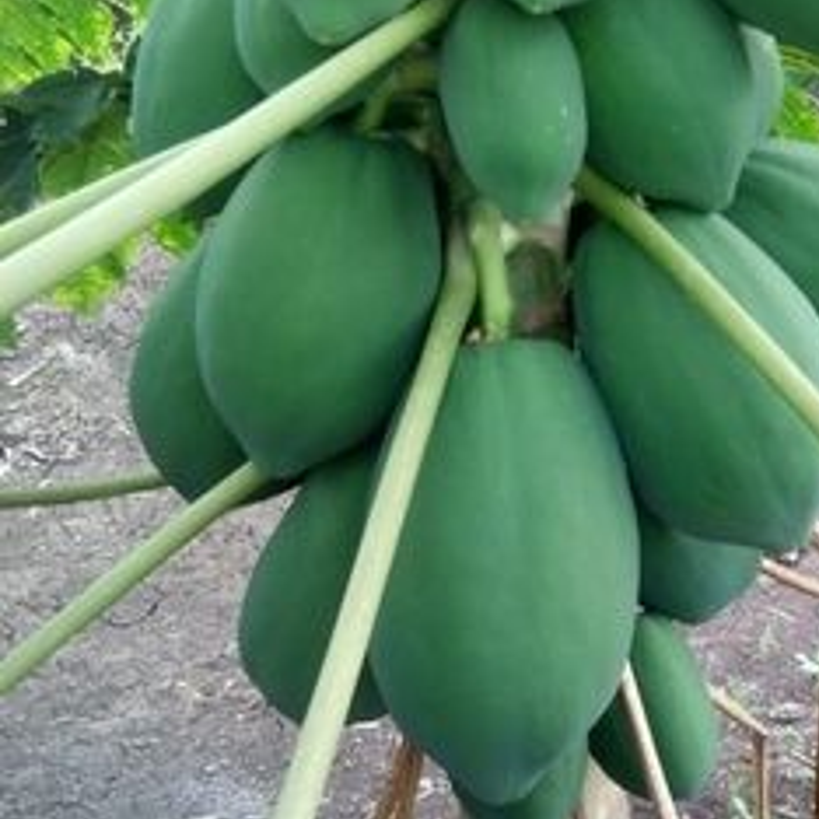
**Question:** what depth is the green papaya seen at 509,572 at
(Unit: m)
**Answer:** It's 1.42 meters away.

**Question:** Q: distance between the green papaya seen at 509,572 and the surface at 495,712? (Unit: m)
**Answer:** Somewhere around 0.07 meters.

**Question:** Camera distance of the surface at 453,383? (Unit: m)
**Answer:** Approximately 1.47 meters.

